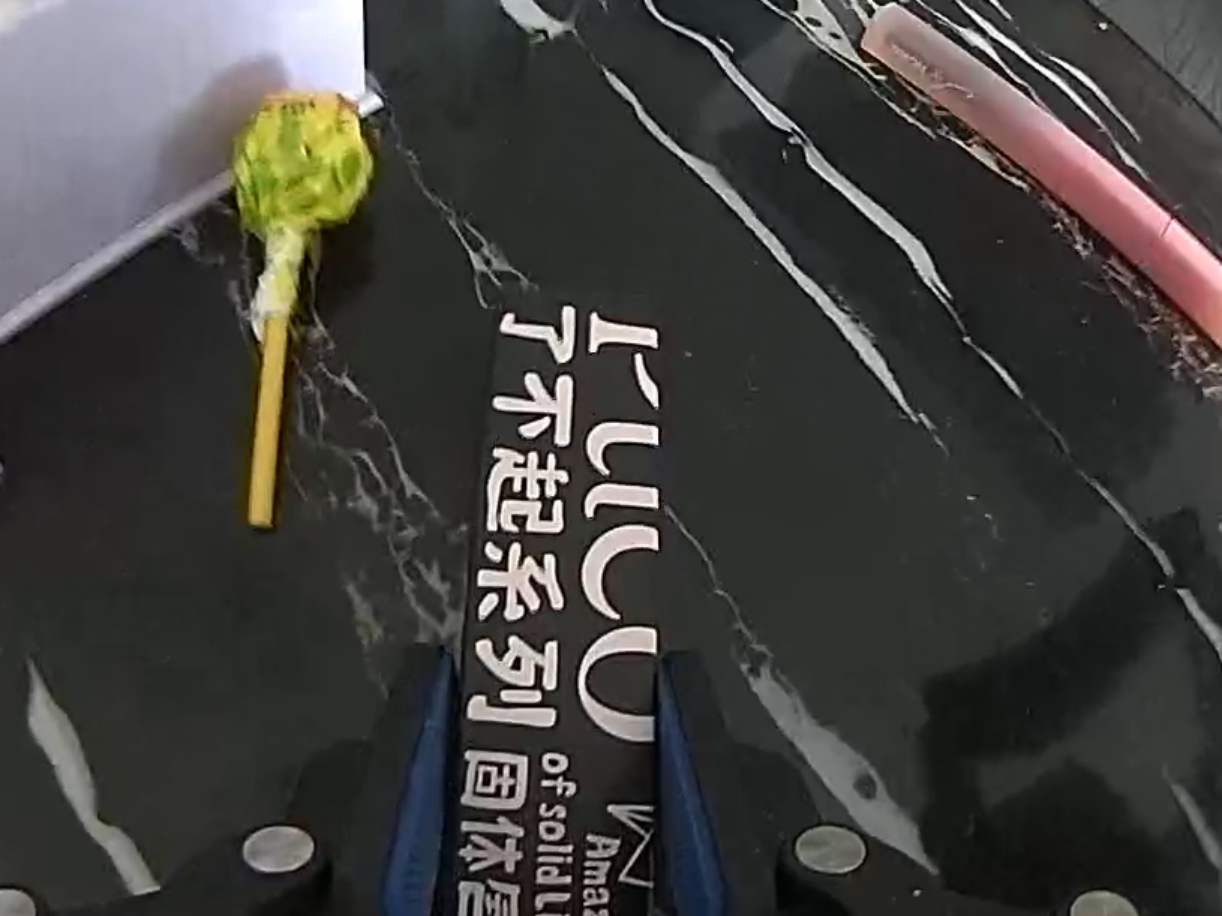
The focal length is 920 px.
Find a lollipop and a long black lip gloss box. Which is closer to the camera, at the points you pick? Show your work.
Lollipop: at (294, 200), depth ≈ 14.8 cm
Long black lip gloss box: at (564, 621), depth ≈ 11.7 cm
Compare the depths: 11.7 < 14.8
Closer to the camera: long black lip gloss box
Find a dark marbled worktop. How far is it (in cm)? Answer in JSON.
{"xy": [847, 471], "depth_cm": 15.6}
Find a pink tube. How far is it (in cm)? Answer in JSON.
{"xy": [1057, 173], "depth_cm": 19.7}
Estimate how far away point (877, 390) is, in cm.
16.6
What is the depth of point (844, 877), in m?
0.073
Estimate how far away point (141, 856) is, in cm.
11.3
